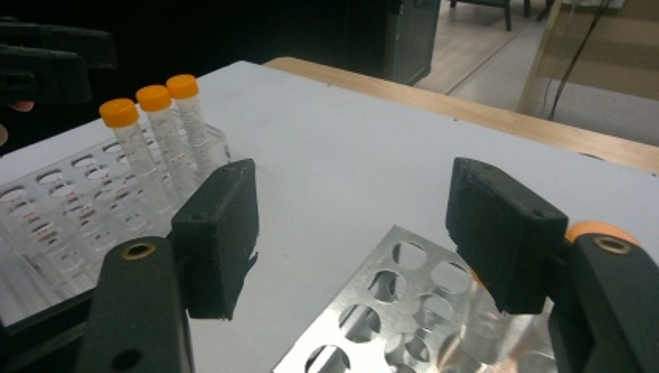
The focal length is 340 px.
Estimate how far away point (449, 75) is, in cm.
230.8
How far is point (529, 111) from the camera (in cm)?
150.8
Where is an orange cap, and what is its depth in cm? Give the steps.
Pixel: (120, 114)
Opposite edges: (114, 100), (123, 127)
Size in pixels = sqrt((123 - 114)**2 + (127 - 100)**2) = 28 px
Actual size ~ 1.9 cm
Distance = focal length * actual size / size in pixels = 340 * 1.9 / 28 = 23.1 cm
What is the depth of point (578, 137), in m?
0.423
